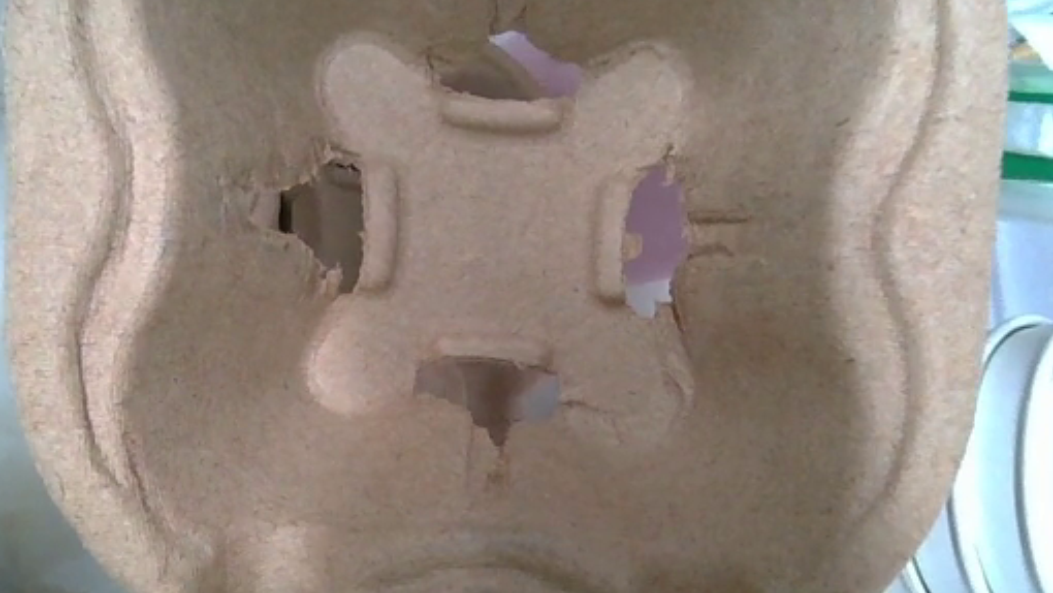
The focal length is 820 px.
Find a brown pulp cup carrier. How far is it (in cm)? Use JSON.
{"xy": [238, 25], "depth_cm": 10.0}
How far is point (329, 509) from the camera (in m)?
0.100
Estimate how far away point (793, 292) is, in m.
0.100
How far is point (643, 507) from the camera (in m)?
0.106
